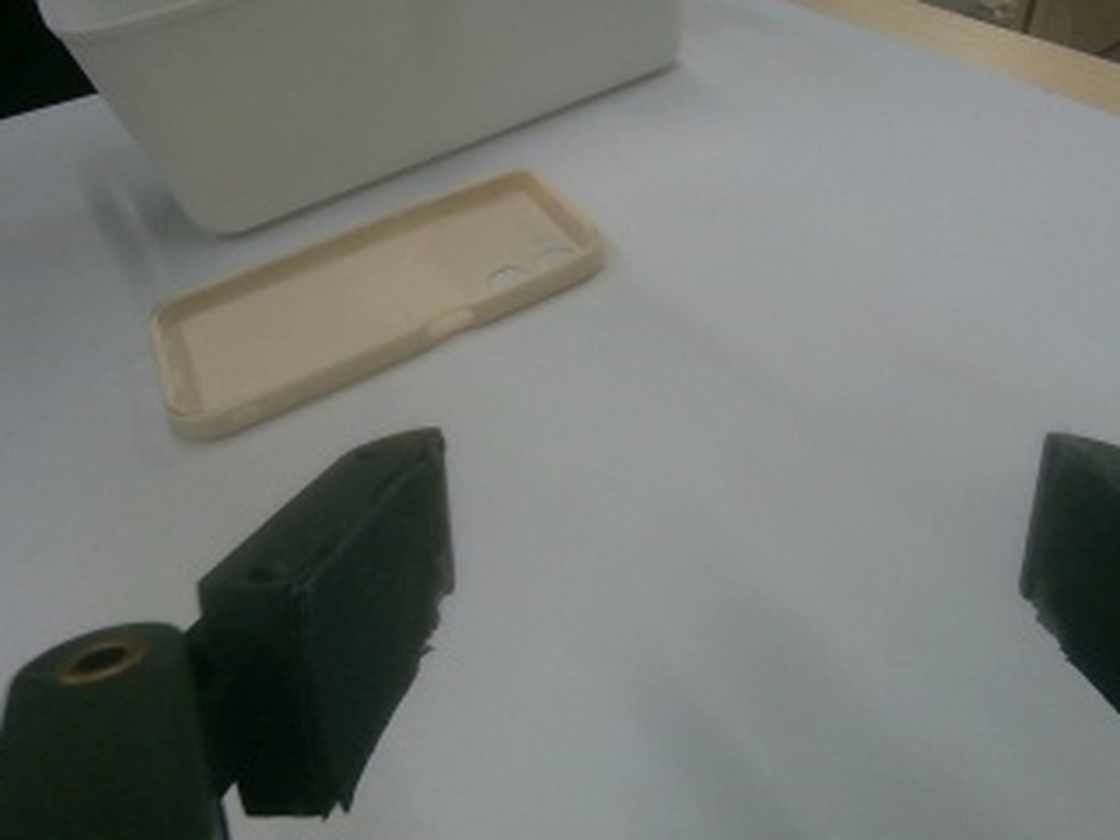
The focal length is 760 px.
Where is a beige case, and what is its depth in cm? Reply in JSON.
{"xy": [362, 306], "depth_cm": 29.3}
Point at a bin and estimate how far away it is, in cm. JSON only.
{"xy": [362, 85], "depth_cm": 32.3}
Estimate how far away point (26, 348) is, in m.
0.296
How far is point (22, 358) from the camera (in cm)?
29.2
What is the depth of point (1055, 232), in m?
0.295
